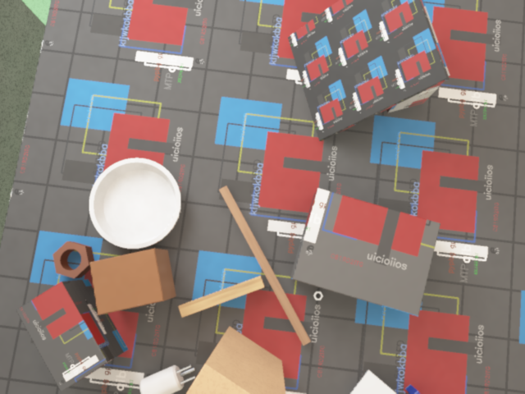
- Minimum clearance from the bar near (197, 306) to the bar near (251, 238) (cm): 0.5 centimetres
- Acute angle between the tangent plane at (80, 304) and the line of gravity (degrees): 0 degrees
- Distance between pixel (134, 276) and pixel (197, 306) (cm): 8.2 centimetres
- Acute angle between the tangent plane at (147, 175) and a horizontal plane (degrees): 2 degrees
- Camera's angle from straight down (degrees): 8 degrees
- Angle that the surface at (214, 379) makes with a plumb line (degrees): 90 degrees
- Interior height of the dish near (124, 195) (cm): 1.9 centimetres
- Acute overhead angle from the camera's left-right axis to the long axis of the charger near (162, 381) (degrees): 23 degrees
